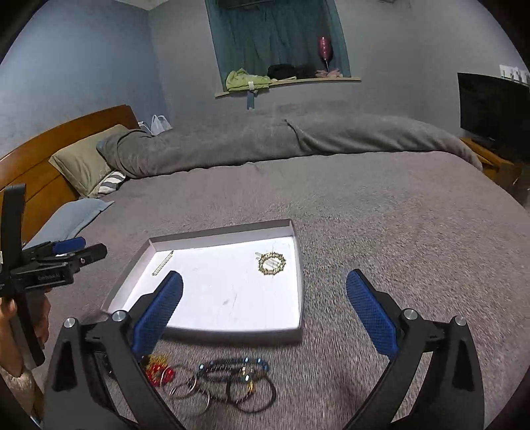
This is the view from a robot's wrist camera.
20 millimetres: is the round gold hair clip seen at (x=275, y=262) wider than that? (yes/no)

Yes.

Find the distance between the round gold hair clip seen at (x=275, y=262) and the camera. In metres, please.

Depth: 0.299 metres.

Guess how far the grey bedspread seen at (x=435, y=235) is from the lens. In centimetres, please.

Close to 25.0 centimetres.

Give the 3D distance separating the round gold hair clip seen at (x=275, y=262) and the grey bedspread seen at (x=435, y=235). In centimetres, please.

They're about 27.7 centimetres apart.

